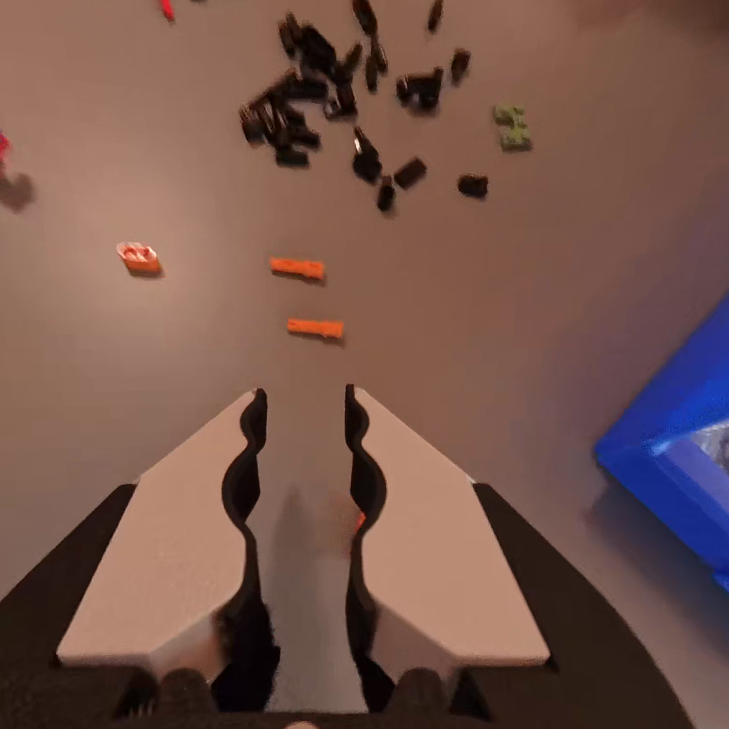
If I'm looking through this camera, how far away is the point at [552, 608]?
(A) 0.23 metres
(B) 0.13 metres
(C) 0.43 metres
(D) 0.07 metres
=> (D)
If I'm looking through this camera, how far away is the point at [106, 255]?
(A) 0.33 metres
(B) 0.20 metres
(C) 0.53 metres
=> (B)
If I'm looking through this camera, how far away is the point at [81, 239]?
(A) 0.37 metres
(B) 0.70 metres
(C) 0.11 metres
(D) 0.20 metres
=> (D)
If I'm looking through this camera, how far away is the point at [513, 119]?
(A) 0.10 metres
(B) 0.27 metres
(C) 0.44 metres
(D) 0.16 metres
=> (B)
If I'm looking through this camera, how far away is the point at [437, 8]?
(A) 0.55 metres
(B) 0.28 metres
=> (B)
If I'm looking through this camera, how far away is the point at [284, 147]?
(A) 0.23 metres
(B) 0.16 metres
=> (A)
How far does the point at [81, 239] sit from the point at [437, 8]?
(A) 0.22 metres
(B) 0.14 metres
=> (A)
